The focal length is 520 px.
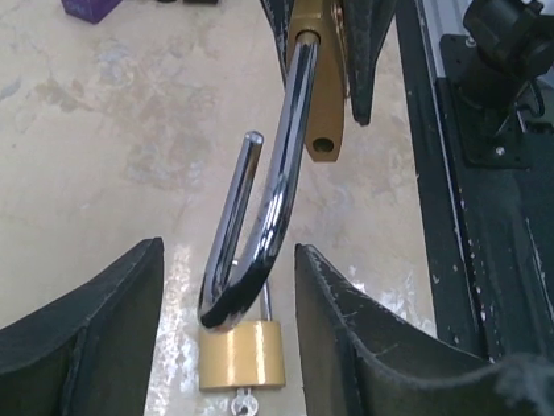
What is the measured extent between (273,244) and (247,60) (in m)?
0.527

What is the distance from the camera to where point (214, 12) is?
25.02 inches

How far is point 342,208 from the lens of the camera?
19.96 inches

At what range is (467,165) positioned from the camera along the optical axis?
0.540 m

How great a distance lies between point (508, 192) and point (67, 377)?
0.527 metres

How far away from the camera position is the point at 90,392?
0.085 meters

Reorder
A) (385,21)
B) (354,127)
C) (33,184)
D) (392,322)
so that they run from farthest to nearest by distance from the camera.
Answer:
1. (354,127)
2. (33,184)
3. (385,21)
4. (392,322)

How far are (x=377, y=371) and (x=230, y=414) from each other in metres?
0.367

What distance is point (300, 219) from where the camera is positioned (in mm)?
495

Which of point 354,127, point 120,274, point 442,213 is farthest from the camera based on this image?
point 354,127

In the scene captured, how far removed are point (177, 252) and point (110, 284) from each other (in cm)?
36.2

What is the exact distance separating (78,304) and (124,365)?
0.059 ft

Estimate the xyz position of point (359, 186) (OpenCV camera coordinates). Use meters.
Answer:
(0.082, -0.022, 0.521)

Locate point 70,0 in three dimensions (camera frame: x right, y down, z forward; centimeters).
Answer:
(-24.7, -24.7, 58.6)

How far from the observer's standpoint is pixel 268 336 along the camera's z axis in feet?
1.369

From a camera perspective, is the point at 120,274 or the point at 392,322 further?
the point at 120,274

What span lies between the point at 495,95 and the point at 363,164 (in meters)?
0.163

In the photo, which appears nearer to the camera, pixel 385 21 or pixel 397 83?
pixel 385 21

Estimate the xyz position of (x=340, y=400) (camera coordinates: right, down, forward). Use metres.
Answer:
(0.009, 0.028, 0.079)

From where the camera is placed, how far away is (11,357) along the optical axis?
0.233 feet

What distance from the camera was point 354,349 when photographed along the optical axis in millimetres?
78

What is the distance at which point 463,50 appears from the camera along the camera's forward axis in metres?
0.622

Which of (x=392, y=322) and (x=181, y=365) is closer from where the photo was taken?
(x=392, y=322)
